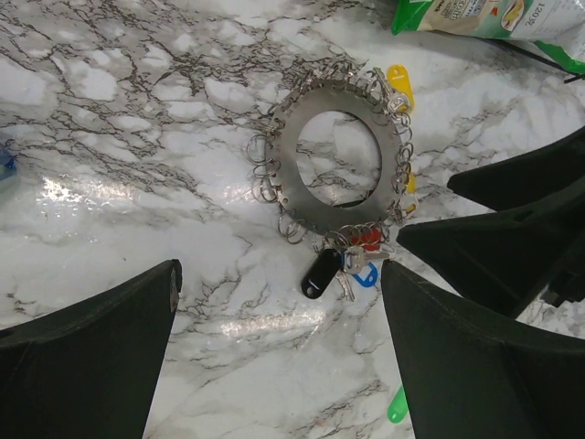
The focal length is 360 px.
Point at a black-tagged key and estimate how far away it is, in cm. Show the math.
Position in the image: (327, 264)
Edge pixels: (305, 294), (337, 252)
Apparent size = √((337 − 305)² + (294 − 252)²) = 53 px
True size ≈ 4.6 cm
Distance from the camera = focal length × true size ÷ apparent size = 360 × 4.6 ÷ 53 = 31.2 cm
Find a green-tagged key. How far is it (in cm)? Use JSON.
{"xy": [398, 407], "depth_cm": 35.2}
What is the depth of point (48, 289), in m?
0.228
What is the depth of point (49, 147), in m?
0.227
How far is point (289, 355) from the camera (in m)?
0.301
